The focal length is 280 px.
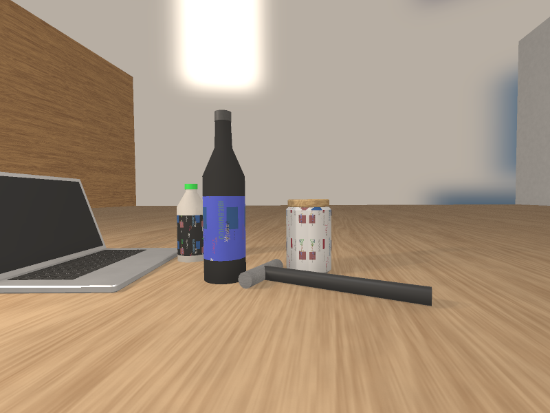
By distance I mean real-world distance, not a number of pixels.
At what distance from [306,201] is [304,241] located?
7.5 centimetres

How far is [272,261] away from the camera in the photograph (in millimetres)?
523

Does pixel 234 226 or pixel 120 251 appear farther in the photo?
pixel 120 251

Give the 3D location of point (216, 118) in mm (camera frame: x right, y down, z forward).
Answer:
(-102, -154, 490)

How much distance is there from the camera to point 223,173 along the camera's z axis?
469 mm

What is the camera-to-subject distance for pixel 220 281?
474mm

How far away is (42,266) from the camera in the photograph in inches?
22.00

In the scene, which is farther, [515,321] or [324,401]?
[515,321]

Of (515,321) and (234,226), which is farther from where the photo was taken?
(234,226)

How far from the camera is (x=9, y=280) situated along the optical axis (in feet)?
1.532

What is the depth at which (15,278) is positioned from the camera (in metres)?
0.475

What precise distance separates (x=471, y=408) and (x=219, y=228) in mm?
375

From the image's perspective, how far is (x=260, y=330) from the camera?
0.310m

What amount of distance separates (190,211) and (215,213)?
188mm

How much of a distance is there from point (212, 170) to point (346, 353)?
33.9 cm

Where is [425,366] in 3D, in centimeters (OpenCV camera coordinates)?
(13.0, 13.8, 24.1)

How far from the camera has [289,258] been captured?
53.6 cm
